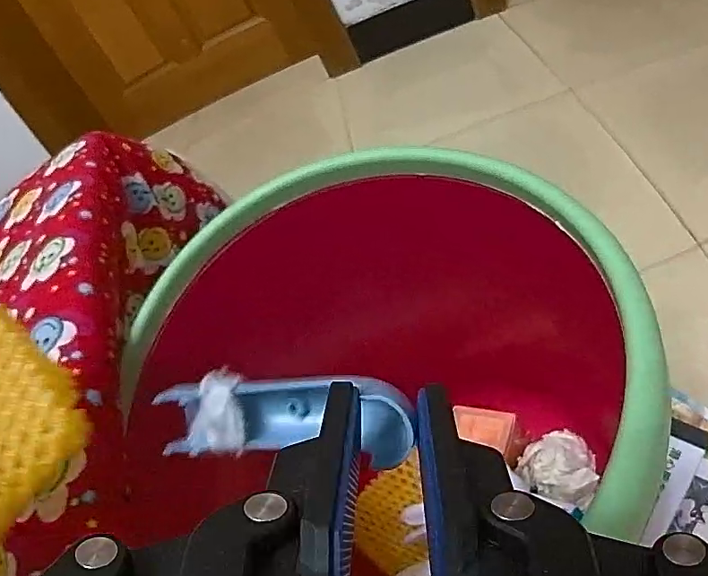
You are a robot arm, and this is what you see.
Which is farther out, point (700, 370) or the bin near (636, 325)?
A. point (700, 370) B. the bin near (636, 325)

A

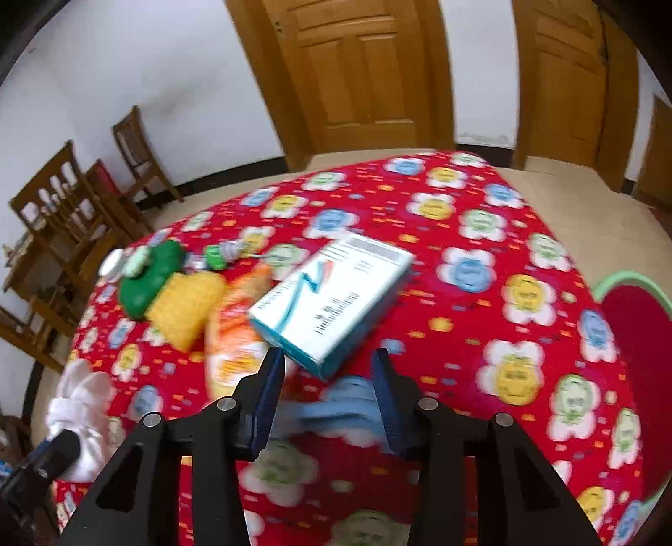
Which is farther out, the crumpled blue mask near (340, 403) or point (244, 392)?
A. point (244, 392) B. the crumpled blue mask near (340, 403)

B

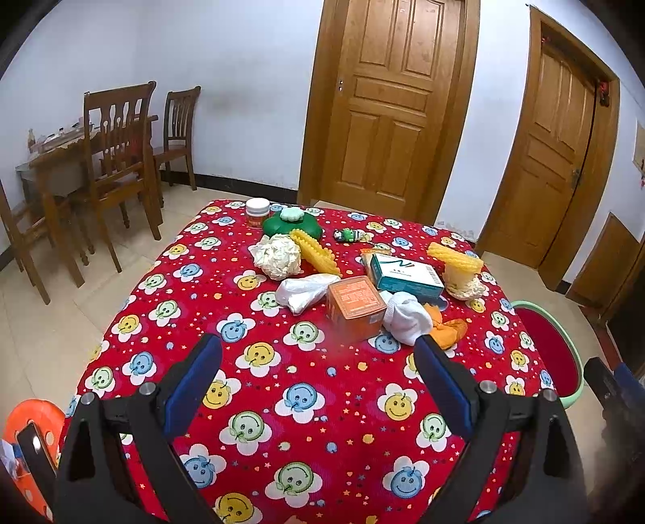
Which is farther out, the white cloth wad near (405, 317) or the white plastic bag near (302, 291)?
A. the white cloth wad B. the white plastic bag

B

